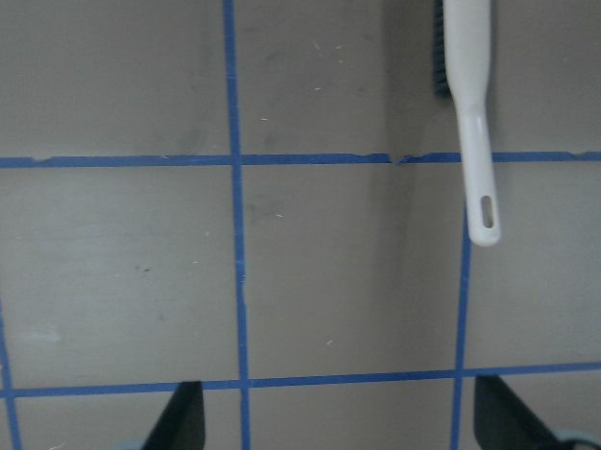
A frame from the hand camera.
Is the spot at pixel (x=457, y=225) out past 25 cm from the camera? True or false?
true
Is the spot at pixel (x=276, y=110) out past 90 cm from the camera? True or false?
false
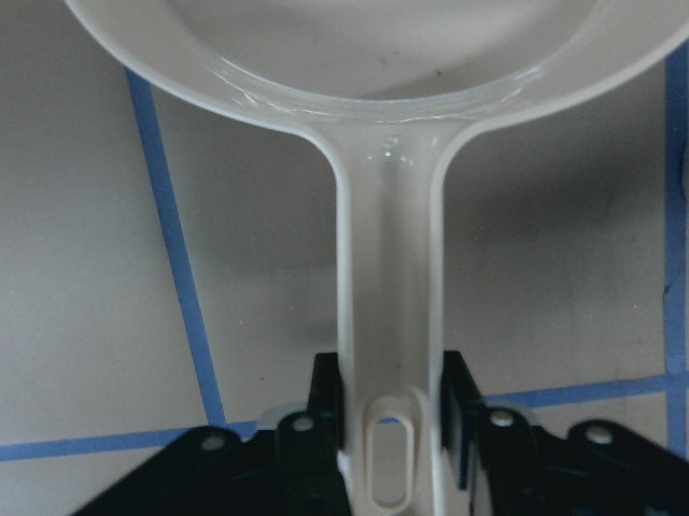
Is the spot at pixel (x=27, y=314) out past 10 cm from the camera? True or false?
true
Is the spot at pixel (x=599, y=416) out past 21 cm from the camera? True or false?
true
